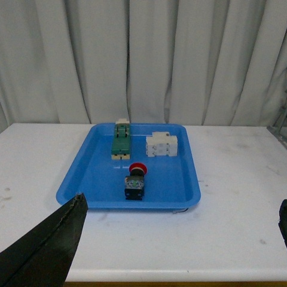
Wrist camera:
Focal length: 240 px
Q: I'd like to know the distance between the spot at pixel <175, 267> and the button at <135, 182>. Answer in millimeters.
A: ~174mm
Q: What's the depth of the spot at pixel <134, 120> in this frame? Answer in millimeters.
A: ~739mm
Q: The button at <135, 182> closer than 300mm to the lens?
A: nope
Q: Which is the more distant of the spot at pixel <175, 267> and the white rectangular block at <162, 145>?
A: the white rectangular block at <162, 145>
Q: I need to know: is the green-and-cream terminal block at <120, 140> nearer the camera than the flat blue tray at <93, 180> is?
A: nope
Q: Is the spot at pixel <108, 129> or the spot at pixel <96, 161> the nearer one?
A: the spot at pixel <96, 161>
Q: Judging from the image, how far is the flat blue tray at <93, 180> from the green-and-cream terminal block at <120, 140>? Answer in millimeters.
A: ~135mm
